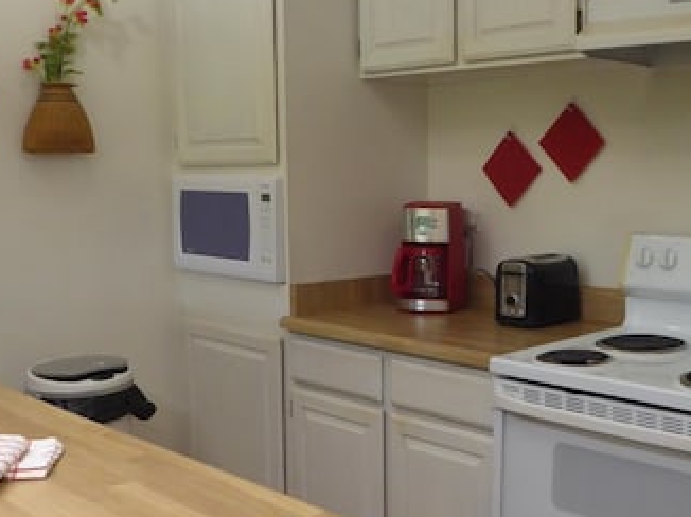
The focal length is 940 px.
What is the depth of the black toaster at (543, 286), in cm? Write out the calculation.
Edges: (494, 290), (581, 290)
Actual size ≈ 24.9 cm
Apparent size = 581 - 494 = 87 px
Depth = focal length * actual size / apparent size = 940 * 24.9 / 87 = 269.0 cm
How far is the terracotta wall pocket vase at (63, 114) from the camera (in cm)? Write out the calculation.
Edges: (22, 138), (95, 138)
Actual size ≈ 21.7 cm
Apparent size = 95 - 22 = 73 px
Depth = focal length * actual size / apparent size = 940 * 21.7 / 73 = 279.4 cm
